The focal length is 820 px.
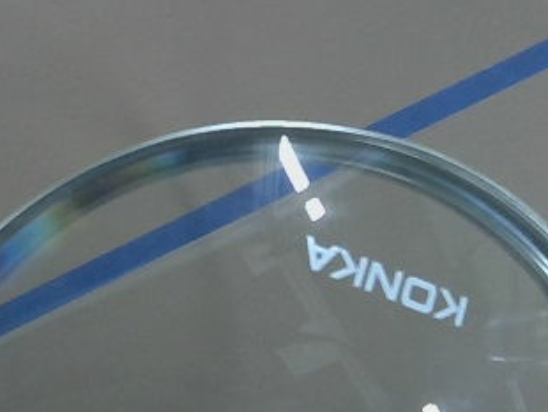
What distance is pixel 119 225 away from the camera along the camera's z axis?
290mm

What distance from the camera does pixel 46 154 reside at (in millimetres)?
293

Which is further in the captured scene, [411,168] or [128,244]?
[128,244]

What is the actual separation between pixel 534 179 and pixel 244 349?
0.129m

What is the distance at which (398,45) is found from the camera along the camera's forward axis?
12.08 inches

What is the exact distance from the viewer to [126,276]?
287 mm

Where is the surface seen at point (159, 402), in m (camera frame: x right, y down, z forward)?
(-0.038, 0.066, 0.276)

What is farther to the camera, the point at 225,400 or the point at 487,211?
the point at 225,400

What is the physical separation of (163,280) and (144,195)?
0.102ft

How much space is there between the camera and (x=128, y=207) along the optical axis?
0.291 meters

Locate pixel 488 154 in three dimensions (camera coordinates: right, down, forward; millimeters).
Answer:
(81, -19, 313)

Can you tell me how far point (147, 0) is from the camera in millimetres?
295

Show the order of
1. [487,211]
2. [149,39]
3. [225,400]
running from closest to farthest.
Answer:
[487,211], [225,400], [149,39]

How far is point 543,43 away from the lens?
0.314m

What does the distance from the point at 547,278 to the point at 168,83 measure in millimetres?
152

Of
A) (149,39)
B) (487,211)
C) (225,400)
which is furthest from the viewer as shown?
(149,39)

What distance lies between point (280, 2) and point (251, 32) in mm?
15

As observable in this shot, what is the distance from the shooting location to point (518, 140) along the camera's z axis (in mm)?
314

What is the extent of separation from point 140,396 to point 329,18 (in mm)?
151

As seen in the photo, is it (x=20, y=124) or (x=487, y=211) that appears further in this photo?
(x=20, y=124)

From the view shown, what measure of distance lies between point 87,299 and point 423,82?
0.147 metres

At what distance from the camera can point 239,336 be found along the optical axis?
0.916 ft

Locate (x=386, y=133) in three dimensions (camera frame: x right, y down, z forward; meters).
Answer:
(0.042, -0.027, 0.308)
